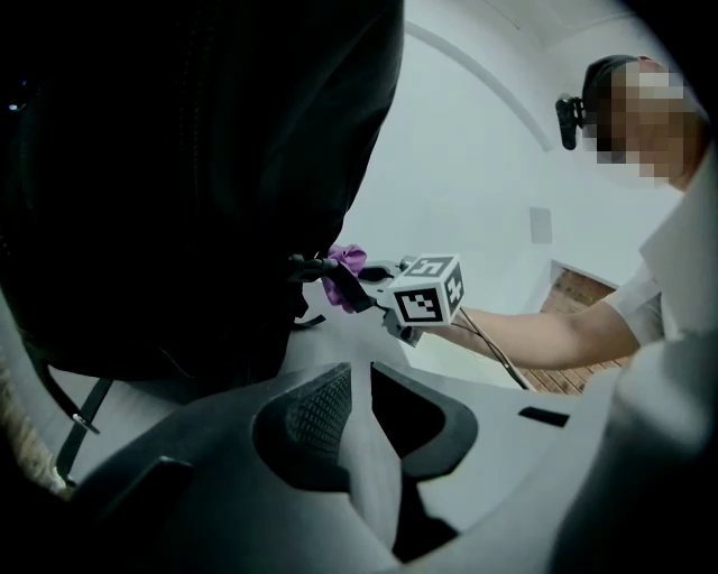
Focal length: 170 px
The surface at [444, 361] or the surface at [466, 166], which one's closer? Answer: the surface at [444, 361]
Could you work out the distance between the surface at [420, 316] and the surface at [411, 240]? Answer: approximately 606 millimetres
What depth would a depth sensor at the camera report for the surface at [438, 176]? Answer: approximately 647 millimetres
